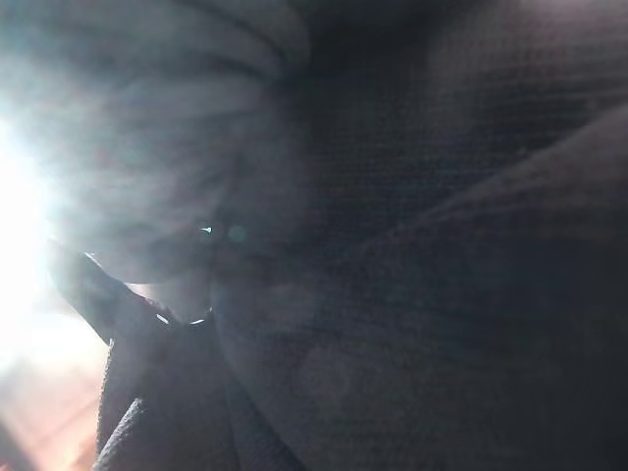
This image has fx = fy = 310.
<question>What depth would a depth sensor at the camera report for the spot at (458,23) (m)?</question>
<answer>0.066</answer>
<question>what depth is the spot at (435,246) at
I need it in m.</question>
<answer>0.077</answer>
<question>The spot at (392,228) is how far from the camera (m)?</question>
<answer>0.079</answer>
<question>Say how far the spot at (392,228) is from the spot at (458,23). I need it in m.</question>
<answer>0.046</answer>
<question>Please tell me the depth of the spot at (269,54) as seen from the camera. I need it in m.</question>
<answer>0.074</answer>
